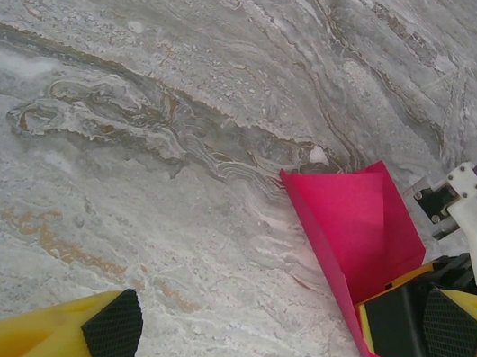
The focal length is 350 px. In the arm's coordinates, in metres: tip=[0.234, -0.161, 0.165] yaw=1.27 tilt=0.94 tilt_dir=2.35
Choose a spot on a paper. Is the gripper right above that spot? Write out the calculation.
Paper: pixel (355, 217)
Spot straight below the gripper: (148, 306)
Gap right in the picture ≈ 0.156 m
Gap up in the picture ≈ 0.071 m
Picture right, in the arm's axes = (cos(yaw), sin(yaw)) = (cos(1.27), sin(1.27)) = (0.296, 0.955)
Picture up, in the arm's axes = (-sin(yaw), cos(yaw)) = (-0.955, 0.296)
Move = gap right * picture right + gap up * picture up = 0.156 * (0.296, 0.955) + 0.071 * (-0.955, 0.296) = (-0.022, 0.170) m
Goal = tip + move = (0.234, -0.161) + (-0.022, 0.170) = (0.212, 0.009) m
Distance to move = sqrt((-0.022)^2 + 0.170^2) = 0.171 m
Lined up (within 0.02 m)? 0.171 >= 0.02, so no
